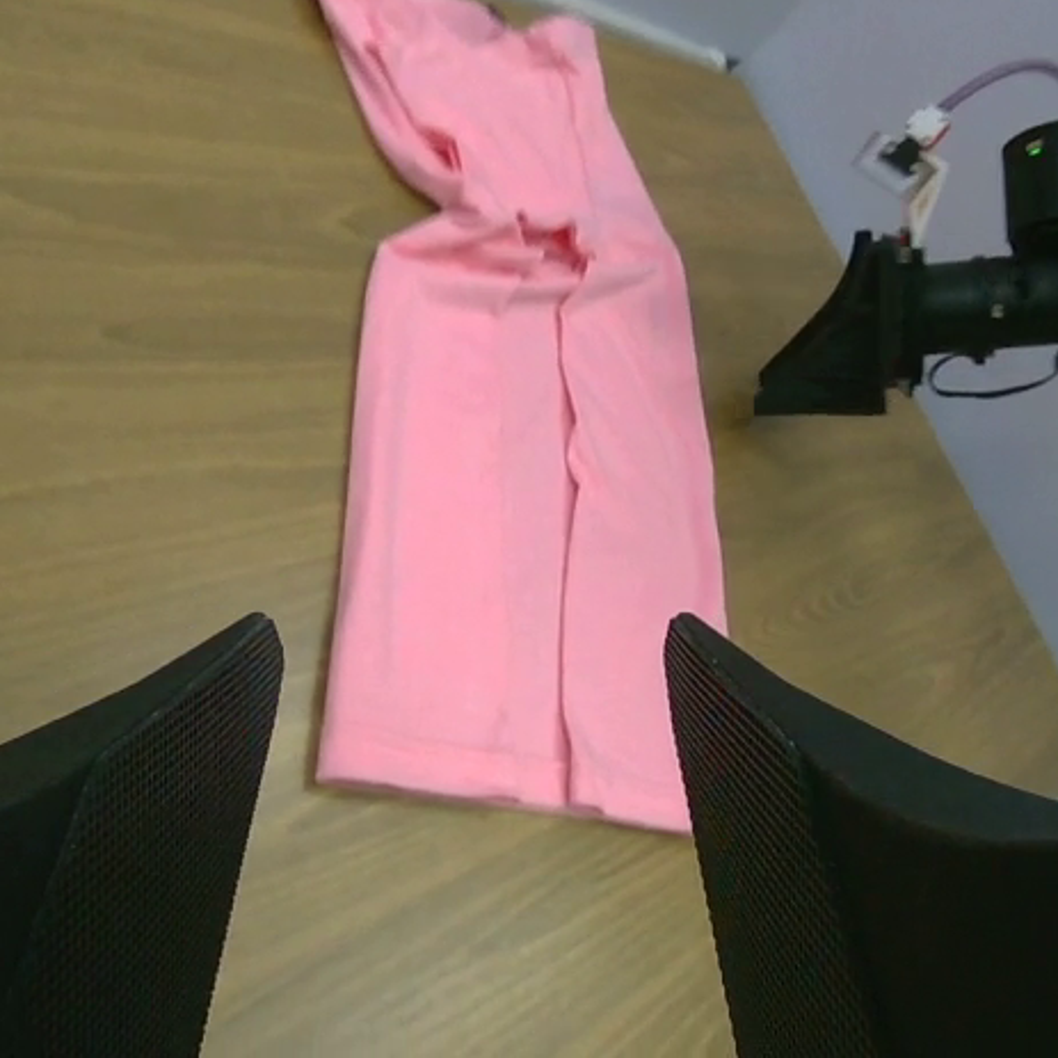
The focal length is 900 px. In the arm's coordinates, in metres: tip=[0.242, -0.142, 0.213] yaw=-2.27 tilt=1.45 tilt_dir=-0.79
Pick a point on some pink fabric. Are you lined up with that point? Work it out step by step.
Pink fabric: at (531, 515)
Going straight down, the gripper lands at: (138, 833)
Gap right in the image ≈ 0.164 m
Gap up in the image ≈ 0.177 m
Image right, in the arm's axes = (cos(yaw), sin(yaw)) = (cos(-2.27), sin(-2.27)) = (-0.644, -0.765)
Image up, in the arm's axes = (-sin(yaw), cos(yaw)) = (0.765, -0.644)
Move = gap right × image right + gap up × image up = 0.164 × (-0.644, -0.765) + 0.177 × (0.765, -0.644) = (0.030, -0.239) m
Goal = tip + move = (0.242, -0.142) + (0.030, -0.239) = (0.272, -0.381) m
Distance to move = √(0.030² + (-0.239)²) = 0.241 m
Lined up (within 0.02 m)? 0.241 ≥ 0.02, so no
